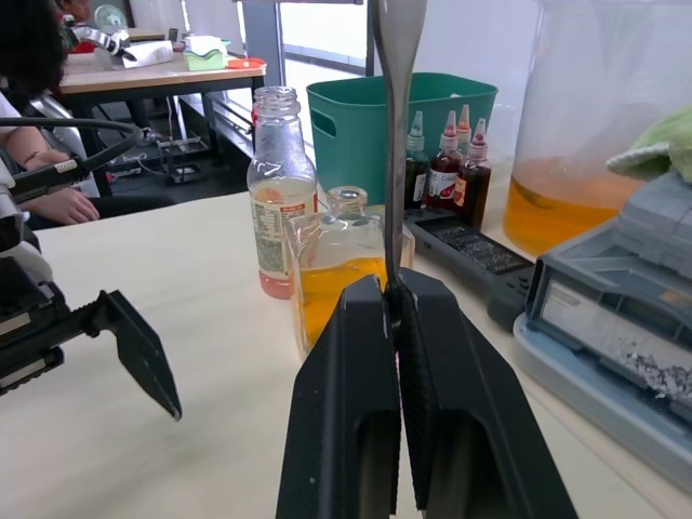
Measure the straight-line distance from the spot at pixel (483, 190) to the spot at pixel (314, 170). [cm]
That's roughly 22.9 cm.
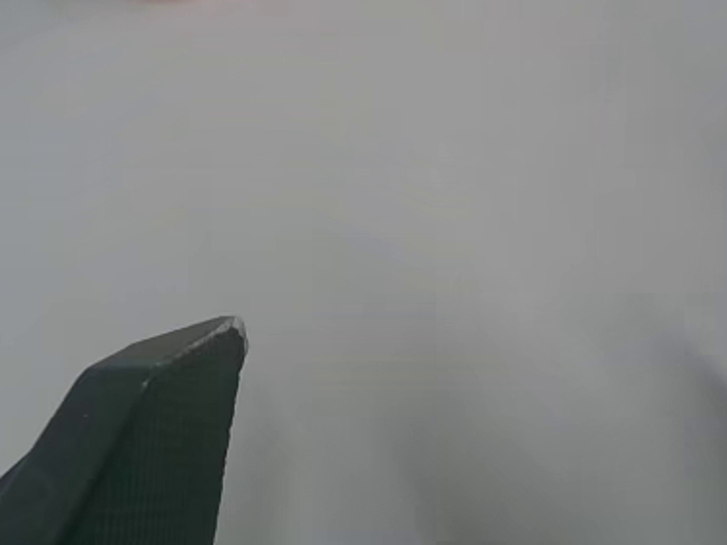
Measure the straight-line distance from the spot at pixel (510, 336) to the spot at pixel (673, 280). [cm]
That's roughly 3.0 cm.
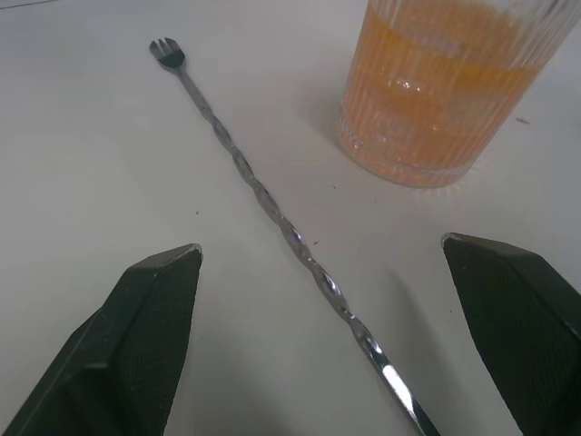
Measure the straight-line distance from the spot at pixel (412, 141) to the spot at pixel (398, 134). [cm]
That's roughly 0.6 cm.
